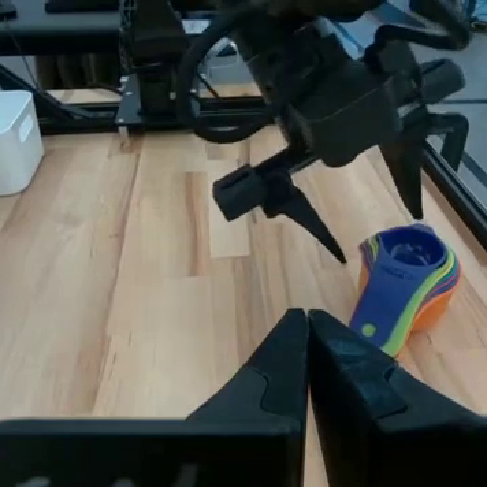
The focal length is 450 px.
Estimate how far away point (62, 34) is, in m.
0.899
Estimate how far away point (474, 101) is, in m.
2.933
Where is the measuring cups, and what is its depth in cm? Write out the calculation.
Position in the image: (406, 285)
Edges: (361, 256), (441, 313)
Apparent span = √((441 − 361)² + (313 − 256)²) = 98 px
Actual span ≈ 8.0 cm
Distance from the camera = focal length × actual span / apparent span = 450 × 8.0 / 98 = 36.7 cm
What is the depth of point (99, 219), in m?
0.507
